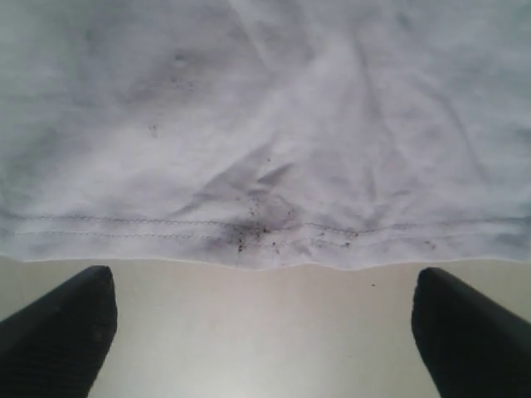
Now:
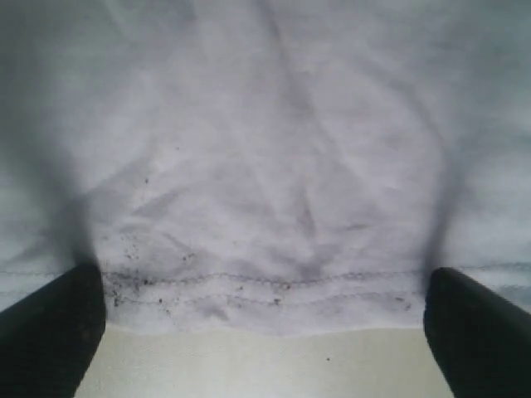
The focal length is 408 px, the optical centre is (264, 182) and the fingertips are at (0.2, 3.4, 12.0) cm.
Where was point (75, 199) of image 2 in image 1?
[219, 172]
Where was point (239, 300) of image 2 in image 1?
[320, 242]
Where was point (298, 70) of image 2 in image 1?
[375, 87]
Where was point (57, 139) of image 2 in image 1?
[213, 133]
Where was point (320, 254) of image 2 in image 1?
[377, 212]
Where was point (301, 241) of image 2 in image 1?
[366, 203]
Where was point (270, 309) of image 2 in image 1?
[342, 249]
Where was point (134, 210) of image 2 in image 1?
[258, 179]
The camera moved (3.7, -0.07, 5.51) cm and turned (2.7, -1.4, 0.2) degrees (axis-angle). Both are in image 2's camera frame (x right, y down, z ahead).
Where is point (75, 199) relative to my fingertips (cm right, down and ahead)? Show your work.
Same point in image 1: (219, 172)
Lens distortion: small
Corrected for the turn = (219, 172) rotated by (-2.7, 1.4, -0.2) degrees = (229, 191)
Parallax in x = 229 − 75 = 154 px
Pixels from centre = 229 − 264 = -35 px
Depth = (focal length × move right − pixels from centre × move ahead) ÷ parallax = (408 × 3.7 − (-35) × 5.51) ÷ 154 = (1509.6 − (-192.85)) ÷ 154 = 1702.45 ÷ 154 = 11.1 cm
Right of the camera = (x − centre x) × depth ÷ focal length = (75 − 264) × 11.1 ÷ 408 = -5.1 cm
Down from the camera = (y − centre y) × depth ÷ focal length = (199 − 182) × 11.1 ÷ 408 = 0.5 cm
Offset = (right, down, depth) − fingertips = (-5.1, 0.5, 11.1) − (0.2, 3.4, 12.0) = (-5.3, -2.9, -0.9) cm
Between the fingers? no
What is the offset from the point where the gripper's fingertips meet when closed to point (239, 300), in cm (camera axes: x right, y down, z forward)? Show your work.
Same point in image 1: (320, 242)
Lens distortion: small
Corrected for the turn = (320, 242) rotated by (-2.7, 1.4, -0.2) degrees = (331, 262)
Parallax in x = 331 − 239 = 92 px
Pixels from centre = 331 − 264 = 67 px
Depth = (focal length × move right − pixels from centre × move ahead) ÷ parallax = (408 × 3.7 − 67 × 5.51) ÷ 92 = (1509.6 − 369.17) ÷ 92 = 1140.43 ÷ 92 = 12.4 cm
Right of the camera = (x − centre x) × depth ÷ focal length = (239 − 264) × 12.4 ÷ 408 = -0.8 cm
Down from the camera = (y − centre y) × depth ÷ focal length = (300 − 182) × 12.4 ÷ 408 = 3.6 cm
Offset = (right, down, depth) − fingertips = (-0.8, 3.6, 12.4) − (0.2, 3.4, 12.0) = (-1.0, 0.2, 0.4) cm
Between the fingers? yes
